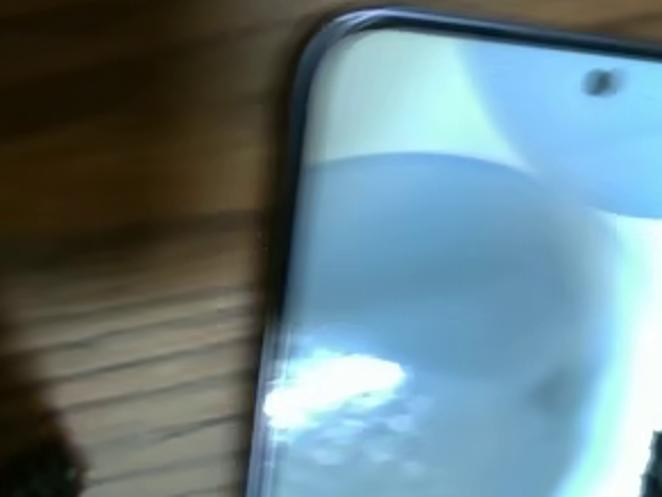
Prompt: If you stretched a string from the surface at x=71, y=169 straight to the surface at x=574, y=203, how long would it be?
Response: In the real scene, the surface at x=71, y=169 and the surface at x=574, y=203 are separated by 2.4 inches, point to point.

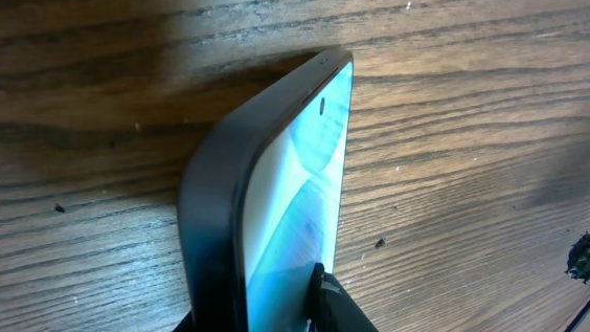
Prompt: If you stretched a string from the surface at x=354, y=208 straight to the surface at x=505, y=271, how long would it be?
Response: In the real scene, the surface at x=354, y=208 and the surface at x=505, y=271 are separated by 5.3 inches, point to point.

